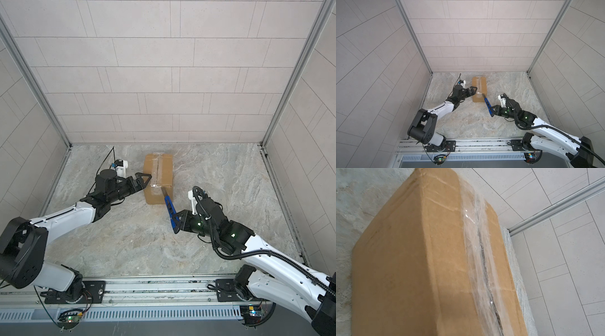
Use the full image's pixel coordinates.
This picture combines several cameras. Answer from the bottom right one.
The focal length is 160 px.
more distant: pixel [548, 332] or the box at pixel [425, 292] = pixel [548, 332]
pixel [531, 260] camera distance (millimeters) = 774
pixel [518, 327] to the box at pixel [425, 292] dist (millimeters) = 114
